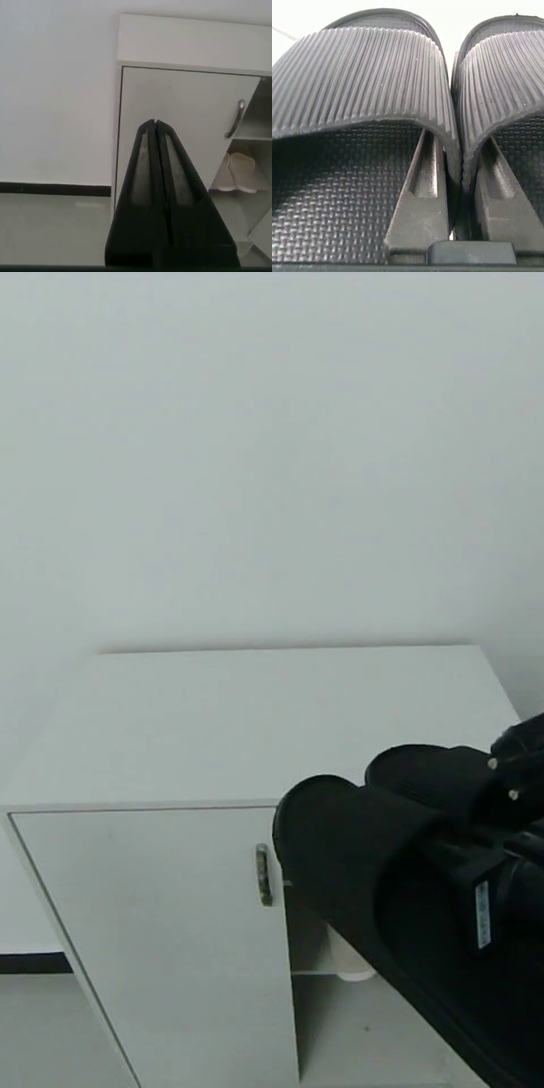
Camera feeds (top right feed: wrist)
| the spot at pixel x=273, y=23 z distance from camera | 0.399 m |
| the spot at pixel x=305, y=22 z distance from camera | 0.387 m |
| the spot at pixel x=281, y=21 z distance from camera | 0.399 m |
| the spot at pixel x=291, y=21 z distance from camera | 0.395 m |
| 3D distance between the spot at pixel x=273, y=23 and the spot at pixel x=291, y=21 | 0.028 m |
